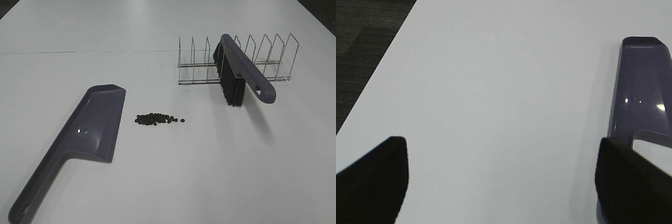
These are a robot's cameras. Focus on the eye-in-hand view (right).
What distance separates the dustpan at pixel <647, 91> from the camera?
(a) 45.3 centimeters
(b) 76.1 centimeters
a
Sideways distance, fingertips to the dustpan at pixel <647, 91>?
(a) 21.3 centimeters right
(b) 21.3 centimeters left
a
